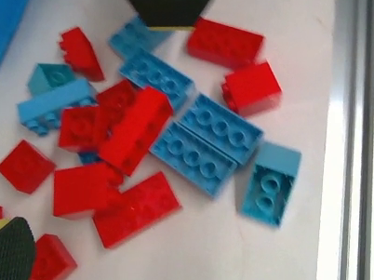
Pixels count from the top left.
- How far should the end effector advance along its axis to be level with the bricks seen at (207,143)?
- 0.18 meters
